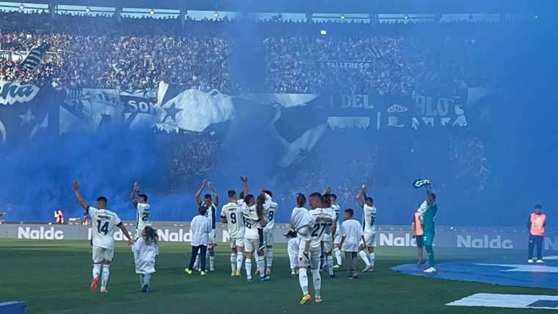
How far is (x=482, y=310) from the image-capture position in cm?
1620

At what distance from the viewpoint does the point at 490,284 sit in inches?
859

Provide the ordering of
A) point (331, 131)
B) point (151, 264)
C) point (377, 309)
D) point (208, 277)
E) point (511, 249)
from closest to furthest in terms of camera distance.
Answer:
point (377, 309), point (151, 264), point (208, 277), point (511, 249), point (331, 131)

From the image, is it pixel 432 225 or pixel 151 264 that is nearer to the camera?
pixel 151 264

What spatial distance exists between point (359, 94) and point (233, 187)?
10411 mm

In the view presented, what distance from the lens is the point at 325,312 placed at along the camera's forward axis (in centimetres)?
1594

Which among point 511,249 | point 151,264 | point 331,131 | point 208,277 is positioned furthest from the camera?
point 331,131

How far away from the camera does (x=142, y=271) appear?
19281mm

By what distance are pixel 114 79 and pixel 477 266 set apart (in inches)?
1435

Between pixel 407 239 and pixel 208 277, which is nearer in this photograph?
pixel 208 277

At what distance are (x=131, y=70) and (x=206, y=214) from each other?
36.6 meters

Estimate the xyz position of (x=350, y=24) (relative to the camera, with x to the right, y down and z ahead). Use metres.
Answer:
(5.02, -9.26, 62.75)

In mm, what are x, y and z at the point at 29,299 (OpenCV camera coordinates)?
(-4977, 2836, 17828)

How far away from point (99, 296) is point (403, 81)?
41526 mm

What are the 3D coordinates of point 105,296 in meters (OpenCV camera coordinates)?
(-3.59, 2.88, 18.50)

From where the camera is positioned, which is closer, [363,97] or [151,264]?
[151,264]

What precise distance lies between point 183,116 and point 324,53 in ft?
36.9

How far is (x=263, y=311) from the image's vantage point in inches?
631

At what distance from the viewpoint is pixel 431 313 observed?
15711 mm

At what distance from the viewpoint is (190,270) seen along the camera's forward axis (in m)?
24.8

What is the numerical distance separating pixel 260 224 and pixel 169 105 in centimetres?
3387

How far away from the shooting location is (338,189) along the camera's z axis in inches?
2020

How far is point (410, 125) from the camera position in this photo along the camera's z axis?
53219mm
